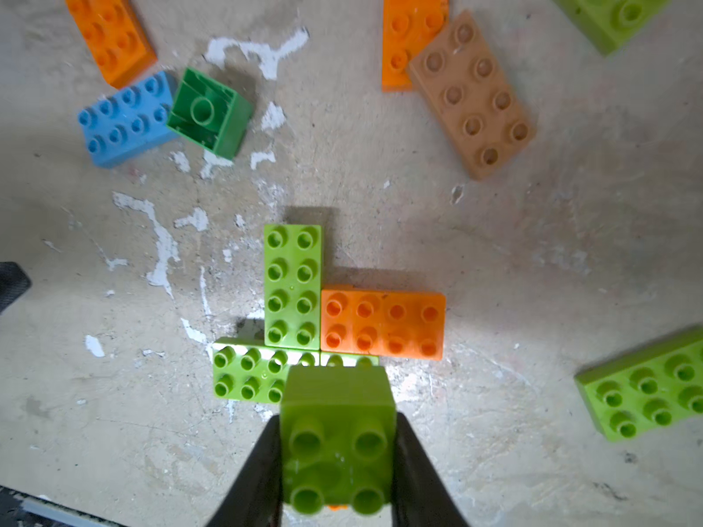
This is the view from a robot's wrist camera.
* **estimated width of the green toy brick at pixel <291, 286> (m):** 0.032
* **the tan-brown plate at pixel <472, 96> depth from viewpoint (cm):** 13.9
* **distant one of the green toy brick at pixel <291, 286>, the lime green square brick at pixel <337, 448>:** green toy brick
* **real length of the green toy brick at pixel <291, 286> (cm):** 6.3
